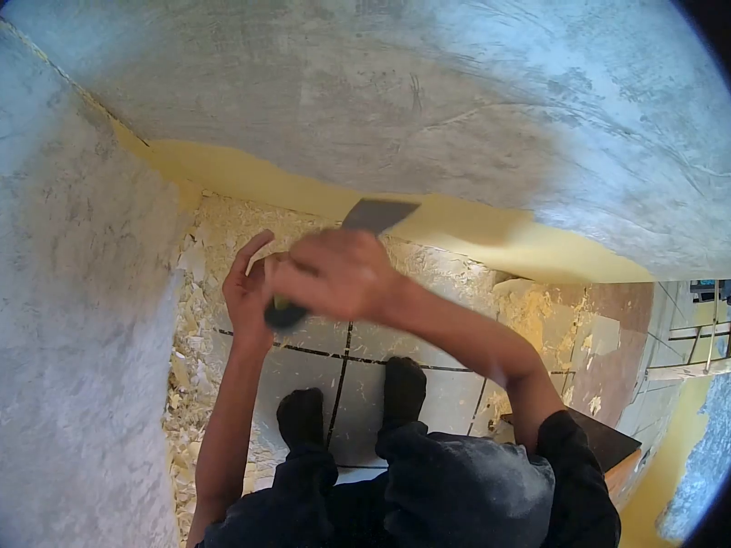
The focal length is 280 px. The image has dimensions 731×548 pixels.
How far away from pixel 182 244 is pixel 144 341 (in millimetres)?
201

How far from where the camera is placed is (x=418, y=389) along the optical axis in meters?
0.567

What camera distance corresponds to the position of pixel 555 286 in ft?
2.213

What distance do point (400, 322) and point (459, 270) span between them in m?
0.382

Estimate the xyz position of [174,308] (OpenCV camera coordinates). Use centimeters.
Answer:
(-38.3, 6.8, 47.0)

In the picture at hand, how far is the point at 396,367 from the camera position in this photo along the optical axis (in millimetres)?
562

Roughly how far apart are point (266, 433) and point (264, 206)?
19.47 inches

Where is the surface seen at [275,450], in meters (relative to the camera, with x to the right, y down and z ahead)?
(-0.197, 0.408, 0.530)

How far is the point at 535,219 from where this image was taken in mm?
276

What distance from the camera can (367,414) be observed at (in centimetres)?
56.5

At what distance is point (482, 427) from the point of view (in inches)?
24.50

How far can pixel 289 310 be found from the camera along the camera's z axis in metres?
0.185

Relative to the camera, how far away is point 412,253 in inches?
23.07

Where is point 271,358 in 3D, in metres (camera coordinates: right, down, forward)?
(-0.191, 0.175, 0.541)

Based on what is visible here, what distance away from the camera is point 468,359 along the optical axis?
1.006 feet

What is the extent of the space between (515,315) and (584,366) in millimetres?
423
